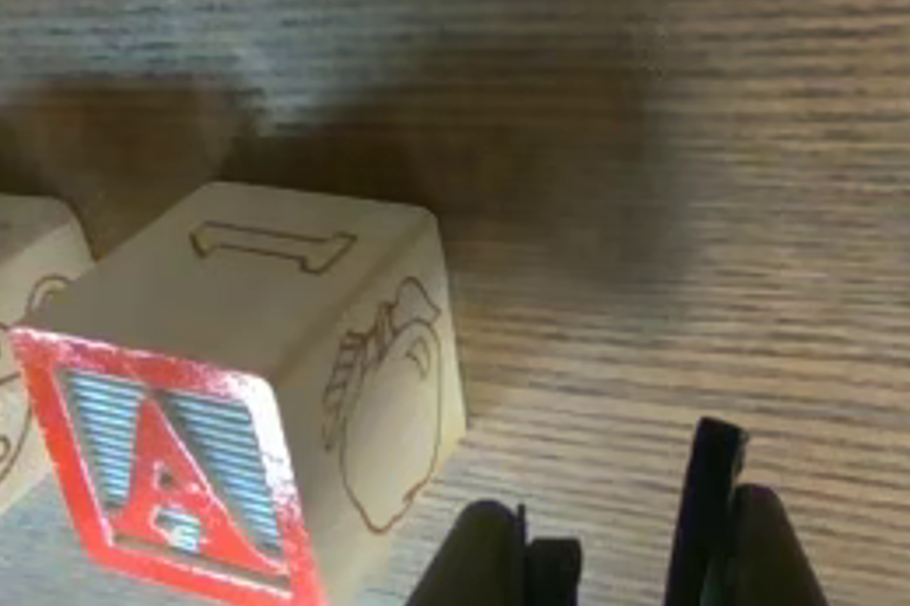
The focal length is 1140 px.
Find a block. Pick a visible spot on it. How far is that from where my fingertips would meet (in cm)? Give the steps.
Where the fingertips would meet: pixel (544, 566), depth ≈ 9.5 cm
Block: pixel (243, 359), depth ≈ 9.8 cm
Ahead = object depth - fingertip depth = 9.8 - 9.5 = 0.3 cm
Right of the fingertips ≈ -2.6 cm
Down from the fingertips ≈ -1.7 cm
Distance = √(ahead² + right² + down²) = √(0.3² + (-2.6)² + (-1.7)²) = 3.1 cm
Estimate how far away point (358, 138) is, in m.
0.118
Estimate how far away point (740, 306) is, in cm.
10.9
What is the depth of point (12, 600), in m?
0.189
